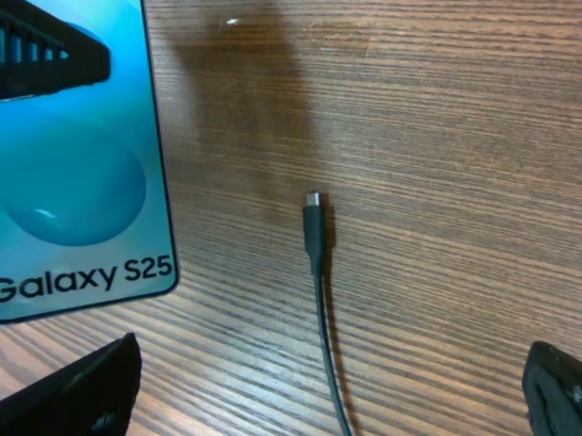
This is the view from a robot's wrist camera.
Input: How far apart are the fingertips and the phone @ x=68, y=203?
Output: 12.6 centimetres, roughly.
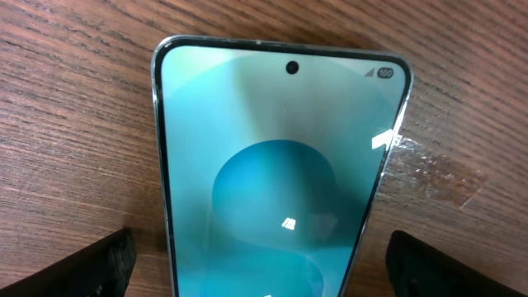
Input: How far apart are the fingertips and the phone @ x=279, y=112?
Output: 4.9 centimetres, roughly.
